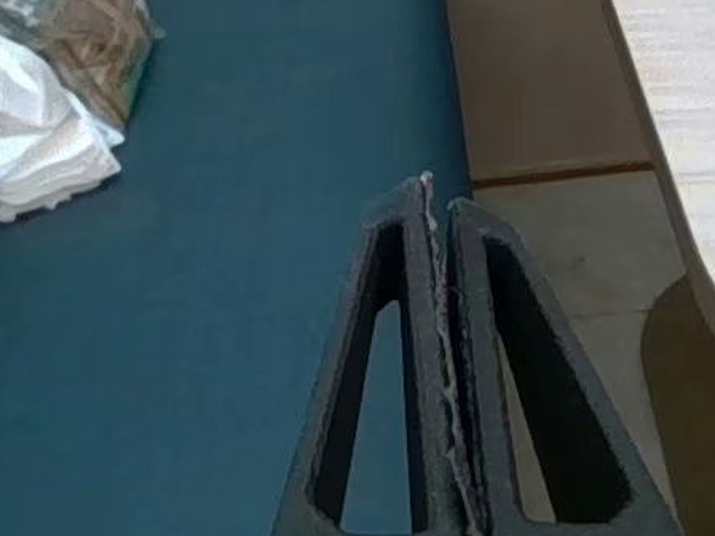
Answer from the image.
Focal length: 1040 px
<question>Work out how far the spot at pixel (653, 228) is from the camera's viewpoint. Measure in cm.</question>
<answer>165.2 cm</answer>
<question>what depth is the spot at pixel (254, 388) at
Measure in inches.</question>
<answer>33.1 in</answer>
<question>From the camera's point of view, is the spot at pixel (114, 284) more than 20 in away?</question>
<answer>yes</answer>
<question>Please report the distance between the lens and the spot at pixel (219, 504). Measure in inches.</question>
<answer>29.8 in</answer>
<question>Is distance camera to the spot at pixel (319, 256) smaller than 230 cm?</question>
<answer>yes</answer>
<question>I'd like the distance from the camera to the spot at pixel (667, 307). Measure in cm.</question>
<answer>134.9 cm</answer>
